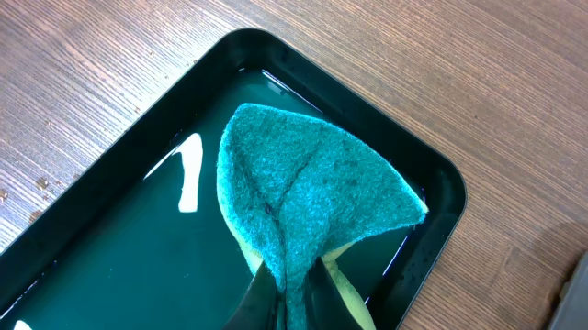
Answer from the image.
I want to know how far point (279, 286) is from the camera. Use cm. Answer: 7.8 cm
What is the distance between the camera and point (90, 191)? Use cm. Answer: 17.0 cm
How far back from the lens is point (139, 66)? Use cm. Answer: 22.6 cm
